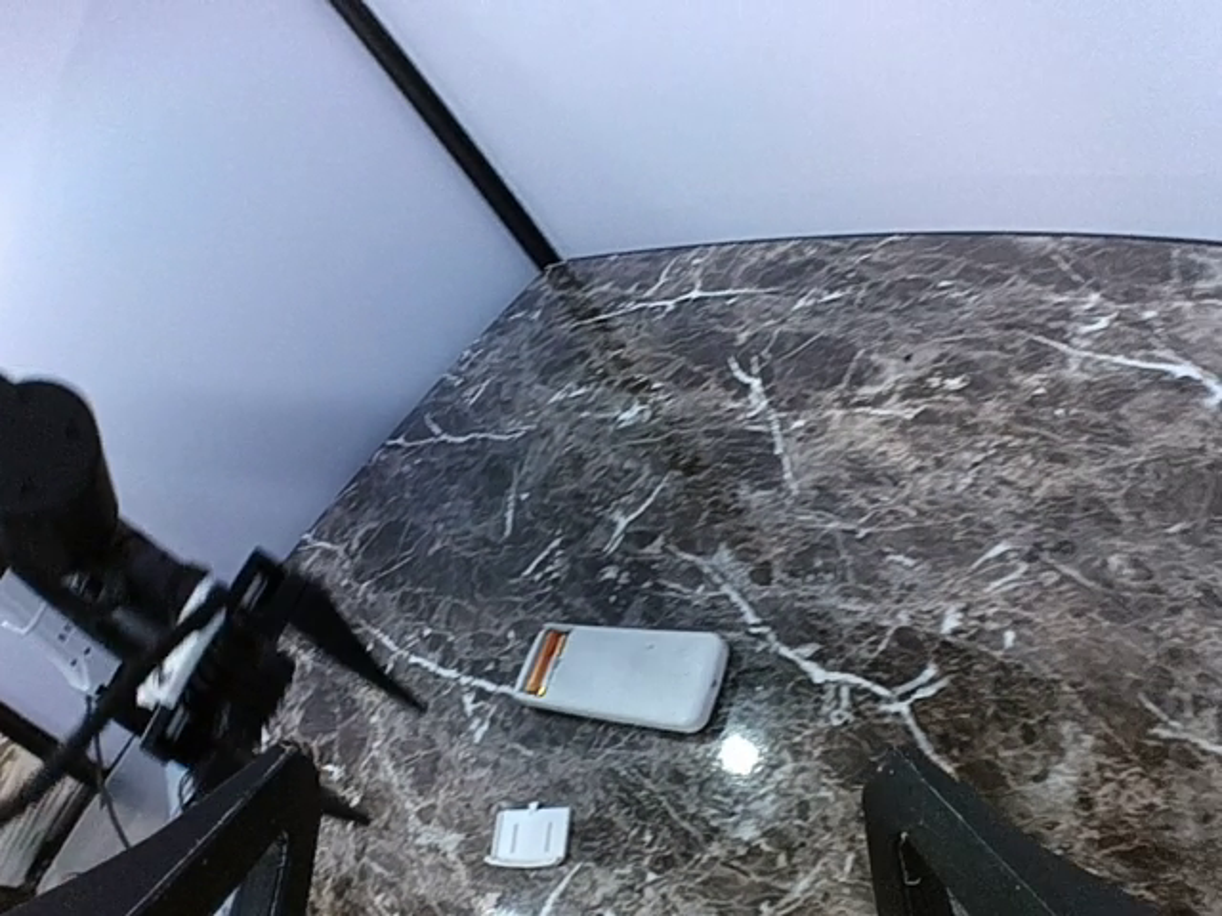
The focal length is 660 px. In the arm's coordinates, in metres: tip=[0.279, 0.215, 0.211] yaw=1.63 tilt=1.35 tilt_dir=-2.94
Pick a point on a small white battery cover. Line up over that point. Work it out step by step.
Small white battery cover: at (531, 834)
Spot straight below the gripper: below the picture
Gap right in the picture ≈ -0.166 m
Gap up in the picture ≈ 0.072 m
Picture right, in the arm's axes = (cos(yaw), sin(yaw)) = (cos(1.63), sin(1.63)) = (-0.059, 0.998)
Picture up, in the arm's axes = (-sin(yaw), cos(yaw)) = (-0.998, -0.059)
Move = gap right * picture right + gap up * picture up = -0.166 * (-0.059, 0.998) + 0.072 * (-0.998, -0.059) = (-0.062, -0.170) m
New position = tip + move = (0.279, 0.215) + (-0.062, -0.170) = (0.217, 0.045) m
Length of the move = sqrt((-0.062)^2 + (-0.170)^2) = 0.181 m
Already lined up (within 0.02 m)? 0.181 >= 0.02, so no
